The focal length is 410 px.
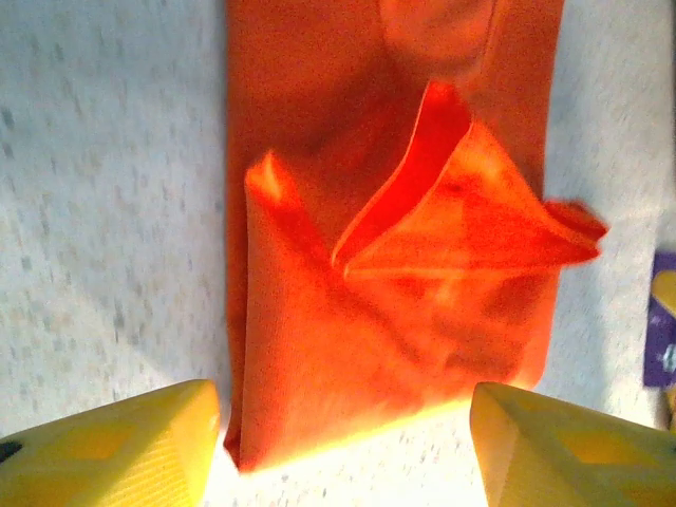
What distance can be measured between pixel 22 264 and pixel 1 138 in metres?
0.04

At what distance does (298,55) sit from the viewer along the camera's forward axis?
0.18 m

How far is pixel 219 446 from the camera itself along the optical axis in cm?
19.3

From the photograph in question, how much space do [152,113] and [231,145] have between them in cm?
3.3

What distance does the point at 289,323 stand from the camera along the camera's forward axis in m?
0.17

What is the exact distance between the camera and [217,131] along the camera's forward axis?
179mm

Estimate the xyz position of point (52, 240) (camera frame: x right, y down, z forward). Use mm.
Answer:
(-107, -5, 153)

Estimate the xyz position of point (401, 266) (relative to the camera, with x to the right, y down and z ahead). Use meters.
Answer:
(0.031, 0.007, 0.200)

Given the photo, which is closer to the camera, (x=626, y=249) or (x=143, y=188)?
(x=143, y=188)

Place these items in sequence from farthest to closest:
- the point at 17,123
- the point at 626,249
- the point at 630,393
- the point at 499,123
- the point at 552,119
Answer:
the point at 630,393 > the point at 626,249 > the point at 552,119 > the point at 499,123 > the point at 17,123

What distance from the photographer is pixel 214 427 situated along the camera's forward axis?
0.305ft

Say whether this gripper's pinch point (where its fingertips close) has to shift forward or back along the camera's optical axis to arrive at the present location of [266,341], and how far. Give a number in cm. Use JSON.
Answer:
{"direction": "forward", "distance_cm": 7.4}

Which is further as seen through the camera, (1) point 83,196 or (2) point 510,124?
(2) point 510,124

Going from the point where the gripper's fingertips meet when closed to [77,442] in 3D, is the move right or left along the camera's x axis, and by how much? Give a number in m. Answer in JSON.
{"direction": "left", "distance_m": 0.045}

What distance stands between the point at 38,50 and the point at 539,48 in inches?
10.83

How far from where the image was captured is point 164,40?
0.17 meters

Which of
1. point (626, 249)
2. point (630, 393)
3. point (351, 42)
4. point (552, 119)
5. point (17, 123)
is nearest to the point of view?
point (17, 123)

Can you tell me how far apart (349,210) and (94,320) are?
0.11m

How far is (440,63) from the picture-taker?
21.4 cm

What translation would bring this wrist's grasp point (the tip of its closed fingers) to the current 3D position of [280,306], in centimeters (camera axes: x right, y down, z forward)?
(-2.5, -1.2, 7.4)

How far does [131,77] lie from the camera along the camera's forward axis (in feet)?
0.53

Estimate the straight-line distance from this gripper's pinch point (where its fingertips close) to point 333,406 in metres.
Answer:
0.09

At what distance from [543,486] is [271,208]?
0.428ft

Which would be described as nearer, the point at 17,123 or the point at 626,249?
the point at 17,123

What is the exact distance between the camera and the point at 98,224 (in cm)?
16.0

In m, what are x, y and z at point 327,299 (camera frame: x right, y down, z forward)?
(-0.004, 0.020, 0.179)

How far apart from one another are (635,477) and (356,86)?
7.13 inches
